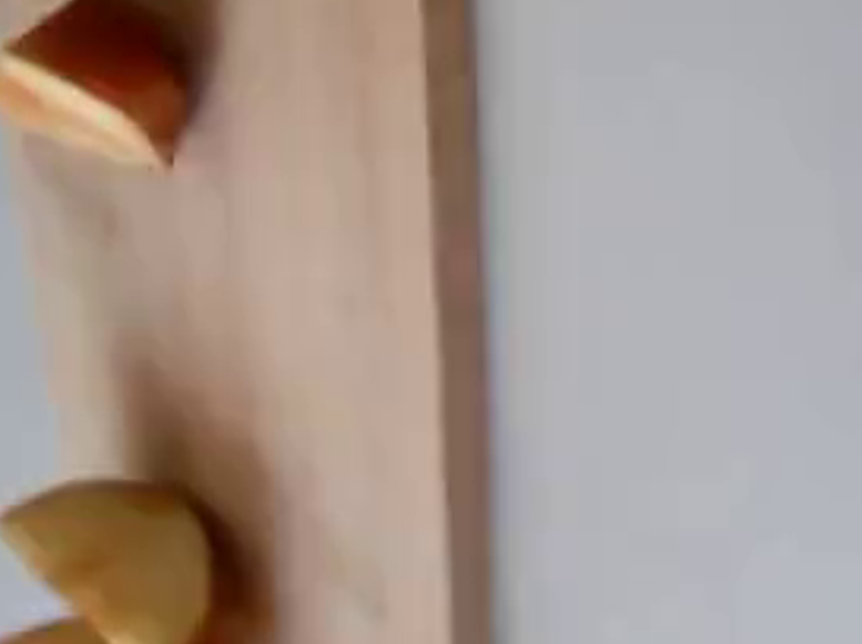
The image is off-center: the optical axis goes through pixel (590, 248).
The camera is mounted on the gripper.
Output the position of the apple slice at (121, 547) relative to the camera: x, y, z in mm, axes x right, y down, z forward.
-106, 67, 248

